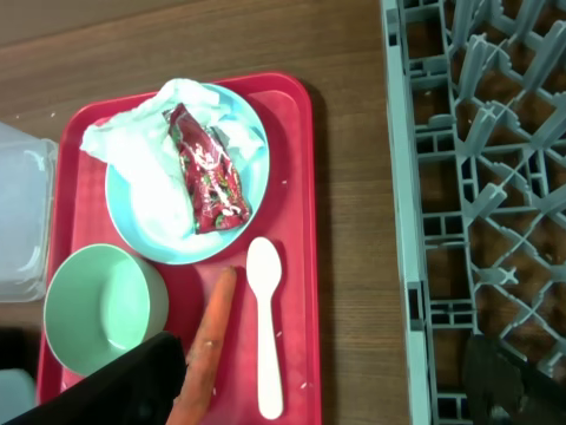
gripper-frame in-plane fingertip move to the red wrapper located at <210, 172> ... left 11 cm; down 5 cm
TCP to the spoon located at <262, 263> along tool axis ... 23 cm
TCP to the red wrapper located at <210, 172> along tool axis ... 28 cm
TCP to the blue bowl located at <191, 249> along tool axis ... 26 cm
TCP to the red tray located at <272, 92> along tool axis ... 33 cm
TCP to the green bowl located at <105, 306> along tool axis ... 25 cm
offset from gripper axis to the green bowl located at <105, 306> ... left 23 cm; down 18 cm
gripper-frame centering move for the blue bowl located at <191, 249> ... left 13 cm; down 12 cm
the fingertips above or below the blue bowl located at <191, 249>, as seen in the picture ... below
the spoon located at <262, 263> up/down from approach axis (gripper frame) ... down 12 cm
